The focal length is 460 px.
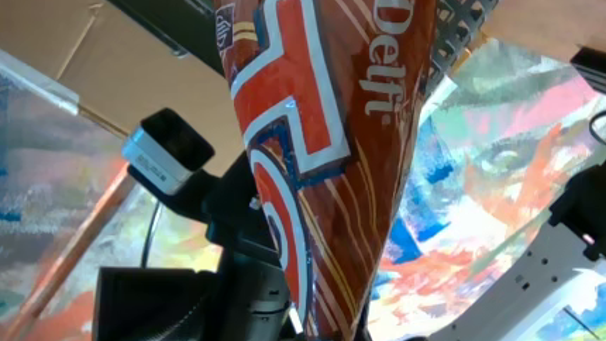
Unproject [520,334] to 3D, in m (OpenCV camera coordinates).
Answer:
(0.214, 0.161, 0.431)

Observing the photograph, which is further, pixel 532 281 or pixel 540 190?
pixel 540 190

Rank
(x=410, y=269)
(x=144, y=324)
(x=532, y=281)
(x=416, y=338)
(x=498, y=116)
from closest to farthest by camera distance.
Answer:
(x=144, y=324) → (x=532, y=281) → (x=416, y=338) → (x=498, y=116) → (x=410, y=269)

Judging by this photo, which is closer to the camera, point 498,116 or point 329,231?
point 329,231

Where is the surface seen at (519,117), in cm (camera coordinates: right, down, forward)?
(47.7, -11.6, 99.5)

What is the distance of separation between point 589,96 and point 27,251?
1283 mm

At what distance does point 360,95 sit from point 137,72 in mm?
879

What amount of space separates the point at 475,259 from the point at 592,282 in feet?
2.566

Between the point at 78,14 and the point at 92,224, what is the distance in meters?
0.434

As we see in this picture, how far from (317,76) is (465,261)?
117.6 centimetres

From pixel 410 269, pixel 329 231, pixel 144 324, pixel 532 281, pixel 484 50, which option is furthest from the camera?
pixel 410 269

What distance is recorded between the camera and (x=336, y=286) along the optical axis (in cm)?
7.4

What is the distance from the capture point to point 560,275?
41.2 cm

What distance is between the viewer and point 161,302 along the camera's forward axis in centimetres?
28.3

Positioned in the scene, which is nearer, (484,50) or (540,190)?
(484,50)

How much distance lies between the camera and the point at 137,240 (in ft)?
3.390

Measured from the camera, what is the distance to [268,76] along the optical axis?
0.083 m

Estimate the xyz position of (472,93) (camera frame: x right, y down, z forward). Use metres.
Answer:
(0.360, -0.162, 0.963)

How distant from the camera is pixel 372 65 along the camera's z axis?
7.8 cm

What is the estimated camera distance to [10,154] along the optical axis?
918 millimetres

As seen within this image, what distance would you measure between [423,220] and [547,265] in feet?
2.193

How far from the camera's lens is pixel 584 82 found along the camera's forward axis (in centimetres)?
96.9

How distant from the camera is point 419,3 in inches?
3.16
